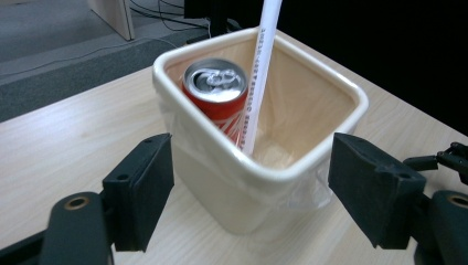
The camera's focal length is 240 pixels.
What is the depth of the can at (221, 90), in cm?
20.8
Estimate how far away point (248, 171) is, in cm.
15.8
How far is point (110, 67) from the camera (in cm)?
139.5
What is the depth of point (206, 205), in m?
0.278
